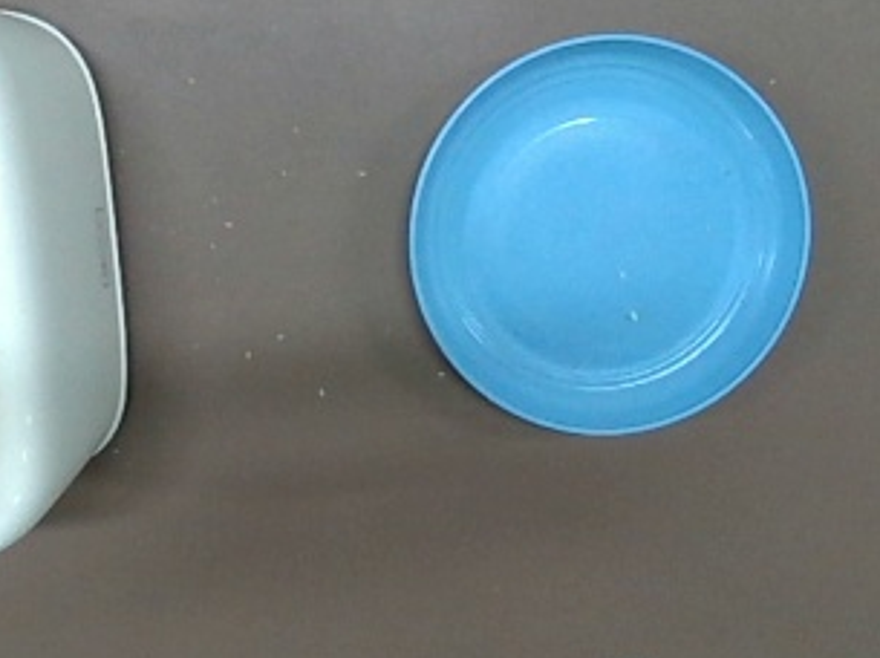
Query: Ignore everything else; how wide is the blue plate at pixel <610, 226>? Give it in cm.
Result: about 19.8 centimetres
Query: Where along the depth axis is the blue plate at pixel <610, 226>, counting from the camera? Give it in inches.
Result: about 22.2 inches
